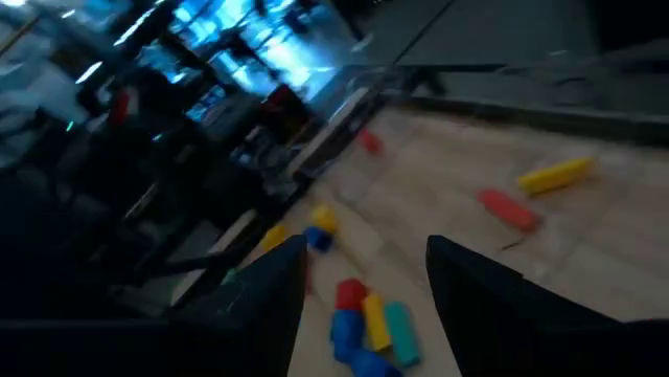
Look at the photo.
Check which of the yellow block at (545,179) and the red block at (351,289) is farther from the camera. the red block
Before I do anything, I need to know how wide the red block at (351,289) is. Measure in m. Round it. 0.04 m
